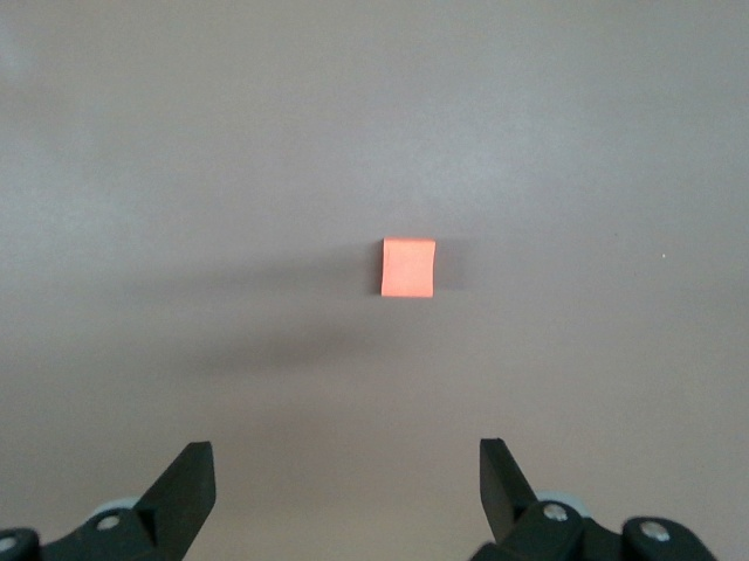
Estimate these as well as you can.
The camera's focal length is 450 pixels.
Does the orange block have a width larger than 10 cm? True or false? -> false
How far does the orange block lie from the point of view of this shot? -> 51.9 cm
